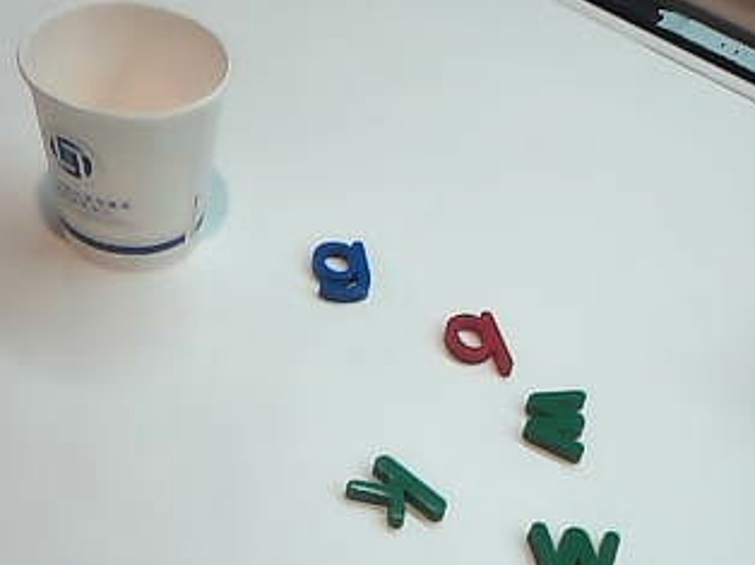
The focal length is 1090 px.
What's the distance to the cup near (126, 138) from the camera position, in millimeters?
380
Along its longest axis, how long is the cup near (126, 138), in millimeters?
97
